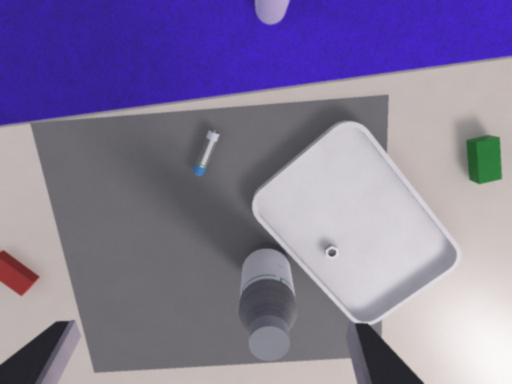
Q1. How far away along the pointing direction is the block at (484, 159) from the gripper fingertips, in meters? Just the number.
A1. 0.200

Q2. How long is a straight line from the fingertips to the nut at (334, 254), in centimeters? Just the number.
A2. 24.2

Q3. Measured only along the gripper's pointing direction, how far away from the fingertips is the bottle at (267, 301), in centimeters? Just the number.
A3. 9.9

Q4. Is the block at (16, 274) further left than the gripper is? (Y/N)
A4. Y

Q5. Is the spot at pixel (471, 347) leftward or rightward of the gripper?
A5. right

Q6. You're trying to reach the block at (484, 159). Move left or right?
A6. right

